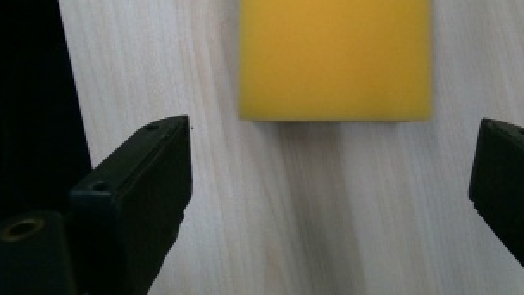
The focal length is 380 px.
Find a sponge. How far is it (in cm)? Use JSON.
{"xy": [336, 28], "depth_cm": 13.0}
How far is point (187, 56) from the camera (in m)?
0.16
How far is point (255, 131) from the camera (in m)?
0.16
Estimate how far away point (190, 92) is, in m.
0.16
